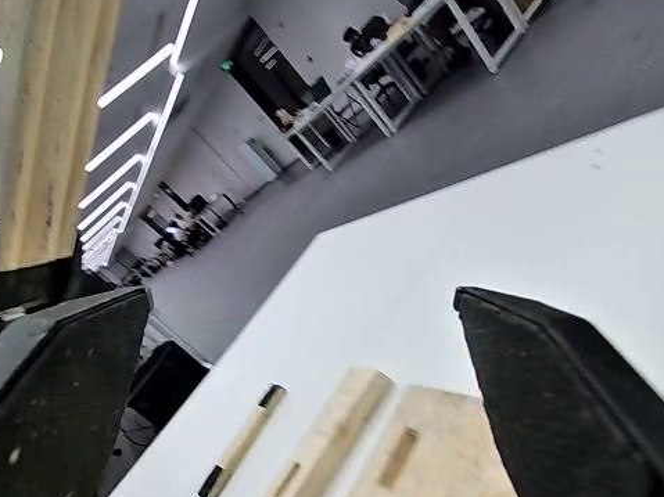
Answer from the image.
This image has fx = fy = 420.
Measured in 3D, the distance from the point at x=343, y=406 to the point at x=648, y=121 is 34.2 centimeters.
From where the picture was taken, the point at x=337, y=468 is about 30.8 centimeters away.
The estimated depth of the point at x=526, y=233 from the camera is 37.6 centimeters.
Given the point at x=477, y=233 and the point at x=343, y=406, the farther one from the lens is the point at x=477, y=233.
